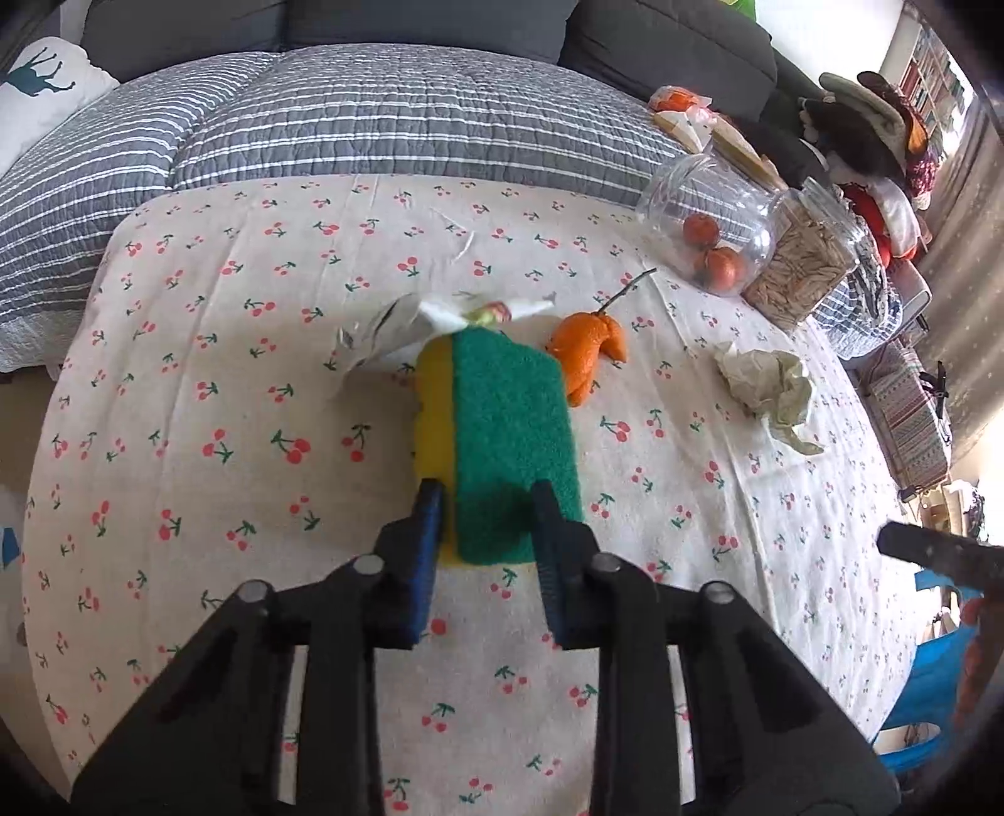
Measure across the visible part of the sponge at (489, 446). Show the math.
True size ≈ 5.7 cm
Edge pixels: (415, 455), (571, 437)
Size in pixels = √((571 - 415)² + (455 - 437)²) = 157 px
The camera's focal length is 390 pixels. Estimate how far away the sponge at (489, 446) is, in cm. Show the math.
Distance from the camera = focal length × true size / size in pixels = 390 × 5.7 / 157 = 14.2 cm
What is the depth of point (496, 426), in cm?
13.0
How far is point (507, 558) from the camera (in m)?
0.11
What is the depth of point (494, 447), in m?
0.13
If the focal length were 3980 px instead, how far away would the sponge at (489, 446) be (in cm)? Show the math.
Distance from the camera = focal length × true size / size in pixels = 3980 × 5.7 / 157 = 144.5 cm
